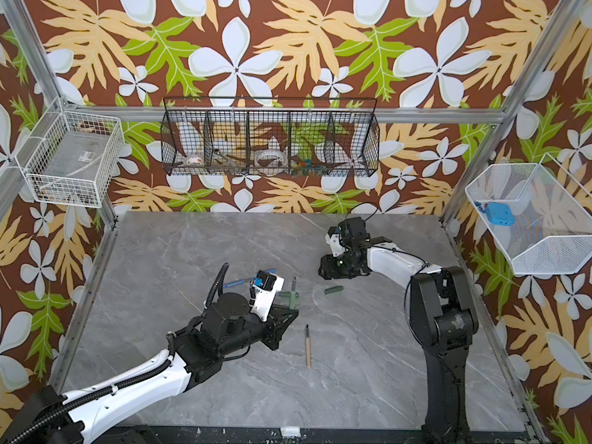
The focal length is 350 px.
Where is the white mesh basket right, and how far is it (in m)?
(545, 222), 0.824 m
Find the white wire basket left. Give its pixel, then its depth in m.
(71, 158), 0.874 m
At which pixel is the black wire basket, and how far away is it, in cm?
(209, 135), 98.6 cm
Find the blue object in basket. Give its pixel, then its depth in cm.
(500, 214), 87.2 cm
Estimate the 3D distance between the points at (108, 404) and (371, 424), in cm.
60.7
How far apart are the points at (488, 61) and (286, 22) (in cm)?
50.8
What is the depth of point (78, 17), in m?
0.79
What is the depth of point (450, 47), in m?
0.83
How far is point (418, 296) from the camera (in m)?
0.60
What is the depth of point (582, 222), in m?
0.72
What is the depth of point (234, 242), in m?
1.16
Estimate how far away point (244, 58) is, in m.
0.85
